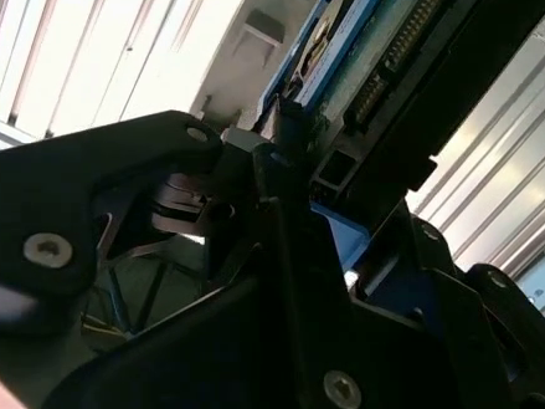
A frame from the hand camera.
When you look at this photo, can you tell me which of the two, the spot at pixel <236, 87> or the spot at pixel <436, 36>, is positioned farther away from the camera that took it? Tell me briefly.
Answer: The spot at pixel <236, 87> sits farther back.
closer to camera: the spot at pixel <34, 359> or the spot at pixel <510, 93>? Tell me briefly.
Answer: The spot at pixel <34, 359>, it seems.
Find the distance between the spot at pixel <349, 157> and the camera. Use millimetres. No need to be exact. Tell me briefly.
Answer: Estimated at 120 mm.
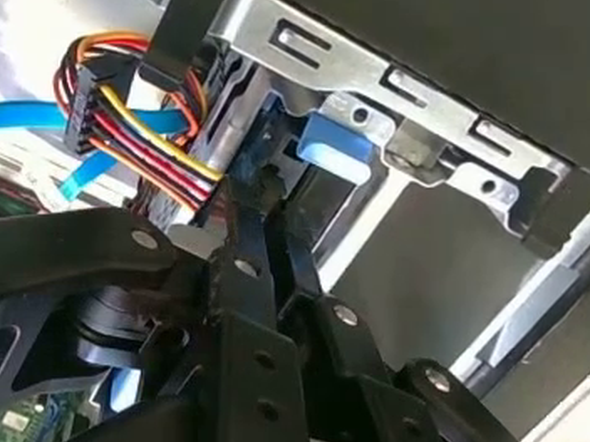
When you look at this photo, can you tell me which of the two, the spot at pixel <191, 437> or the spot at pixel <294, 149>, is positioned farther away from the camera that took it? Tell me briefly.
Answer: The spot at pixel <294, 149> sits farther back.
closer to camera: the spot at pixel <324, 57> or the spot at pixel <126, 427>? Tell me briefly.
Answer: The spot at pixel <126, 427>, it seems.
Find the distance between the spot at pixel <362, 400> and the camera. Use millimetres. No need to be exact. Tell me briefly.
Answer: Estimated at 102 mm.
